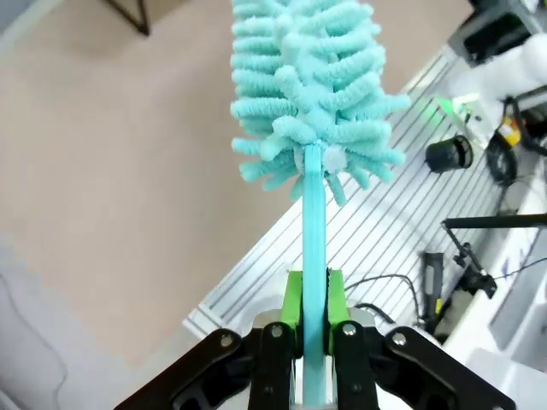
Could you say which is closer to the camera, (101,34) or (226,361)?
(226,361)

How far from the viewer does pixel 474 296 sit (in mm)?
660

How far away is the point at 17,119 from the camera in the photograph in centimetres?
37.6

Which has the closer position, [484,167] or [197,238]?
[197,238]

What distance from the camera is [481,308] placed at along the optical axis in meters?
0.64

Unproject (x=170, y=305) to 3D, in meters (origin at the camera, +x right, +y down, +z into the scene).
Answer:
(-0.157, 0.145, 0.437)

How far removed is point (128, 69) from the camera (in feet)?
1.40

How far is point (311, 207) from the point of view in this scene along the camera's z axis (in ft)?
0.44

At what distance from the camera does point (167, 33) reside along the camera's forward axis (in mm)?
442

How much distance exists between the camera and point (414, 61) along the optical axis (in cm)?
56.1

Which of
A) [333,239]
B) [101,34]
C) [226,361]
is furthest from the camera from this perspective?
[333,239]

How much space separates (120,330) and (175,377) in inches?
16.30

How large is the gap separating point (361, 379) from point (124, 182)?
43.5 centimetres

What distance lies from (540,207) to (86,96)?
1.19m

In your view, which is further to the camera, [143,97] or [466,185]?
[466,185]

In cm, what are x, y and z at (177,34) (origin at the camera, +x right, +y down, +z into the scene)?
(-16.3, -29.3, 44.6)

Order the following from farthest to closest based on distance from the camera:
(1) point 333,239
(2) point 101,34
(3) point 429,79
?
(3) point 429,79, (1) point 333,239, (2) point 101,34

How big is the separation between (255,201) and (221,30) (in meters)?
0.30

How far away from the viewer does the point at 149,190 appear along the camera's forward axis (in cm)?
43.5

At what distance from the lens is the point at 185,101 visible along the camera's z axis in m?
0.45

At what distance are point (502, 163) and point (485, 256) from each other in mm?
322

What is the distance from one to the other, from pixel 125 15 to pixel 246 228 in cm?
42.9

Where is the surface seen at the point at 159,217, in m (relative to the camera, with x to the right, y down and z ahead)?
(-0.170, 0.011, 0.438)
